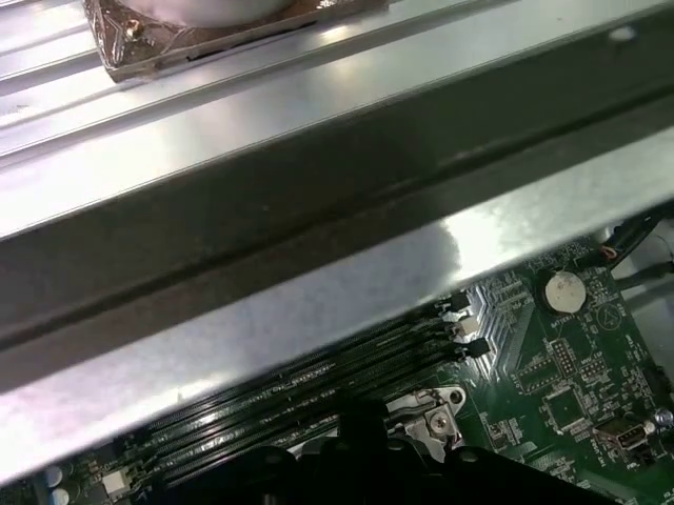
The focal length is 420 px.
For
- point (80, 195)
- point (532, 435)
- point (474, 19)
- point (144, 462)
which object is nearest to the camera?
point (144, 462)

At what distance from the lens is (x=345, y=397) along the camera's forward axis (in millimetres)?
182

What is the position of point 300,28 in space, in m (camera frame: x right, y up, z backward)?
(-0.021, 0.130, -0.234)

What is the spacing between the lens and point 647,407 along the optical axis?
19.5 cm

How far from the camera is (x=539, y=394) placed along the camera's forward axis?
0.628 feet

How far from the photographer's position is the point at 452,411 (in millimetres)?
186

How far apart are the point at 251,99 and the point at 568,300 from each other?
19.1 centimetres

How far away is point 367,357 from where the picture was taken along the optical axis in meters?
0.18

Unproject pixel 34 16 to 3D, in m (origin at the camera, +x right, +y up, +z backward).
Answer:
(-0.163, 0.130, -0.222)

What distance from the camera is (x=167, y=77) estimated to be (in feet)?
0.73

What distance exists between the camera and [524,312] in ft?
0.65

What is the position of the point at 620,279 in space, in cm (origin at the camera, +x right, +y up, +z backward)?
(15.2, -1.2, -22.0)

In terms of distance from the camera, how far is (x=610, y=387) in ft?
0.64

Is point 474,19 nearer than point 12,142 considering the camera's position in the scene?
No

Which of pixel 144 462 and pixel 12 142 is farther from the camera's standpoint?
pixel 12 142

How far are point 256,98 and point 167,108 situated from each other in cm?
4.7

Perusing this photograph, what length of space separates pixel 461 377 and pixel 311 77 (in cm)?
17.6

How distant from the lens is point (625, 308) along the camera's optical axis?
201 mm

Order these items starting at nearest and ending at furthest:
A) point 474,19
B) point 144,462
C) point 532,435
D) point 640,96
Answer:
1. point 640,96
2. point 144,462
3. point 532,435
4. point 474,19

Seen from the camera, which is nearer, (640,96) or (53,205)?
(640,96)

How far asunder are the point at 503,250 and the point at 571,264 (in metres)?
0.19

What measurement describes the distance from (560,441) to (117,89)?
28.2 cm

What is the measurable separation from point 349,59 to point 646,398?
0.758 feet
